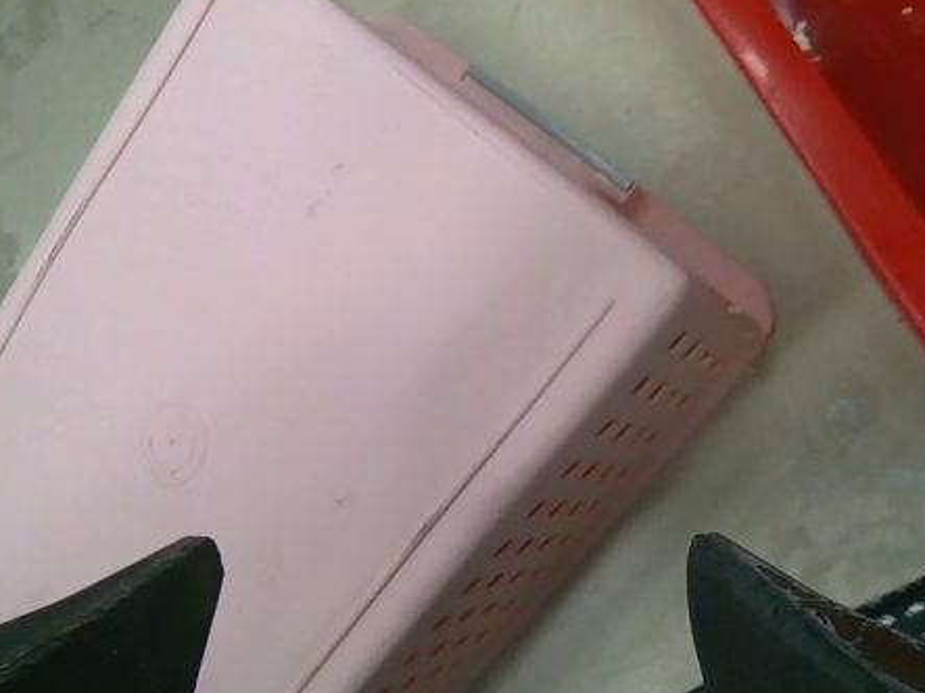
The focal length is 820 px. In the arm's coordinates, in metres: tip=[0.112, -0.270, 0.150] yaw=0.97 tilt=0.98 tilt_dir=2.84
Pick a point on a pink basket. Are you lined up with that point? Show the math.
Pink basket: at (343, 324)
Spot straight below the gripper: (630, 526)
Gap right in the image ~ -0.058 m
Gap up in the image ~ 0.057 m
Image right, in the arm's axes = (cos(yaw), sin(yaw)) = (cos(0.97), sin(0.97)) = (0.565, 0.825)
Image up, in the arm's axes = (-sin(yaw), cos(yaw)) = (-0.825, 0.565)
Move = gap right * image right + gap up * image up = -0.058 * (0.565, 0.825) + 0.057 * (-0.825, 0.565) = (-0.080, -0.016) m
Goal = tip + move = (0.112, -0.270) + (-0.080, -0.016) = (0.032, -0.286) m
Distance to move = sqrt((-0.080)**2 + (-0.016)**2) = 0.082 m
Lined up (within 0.02 m)? 0.082 >= 0.02, so no
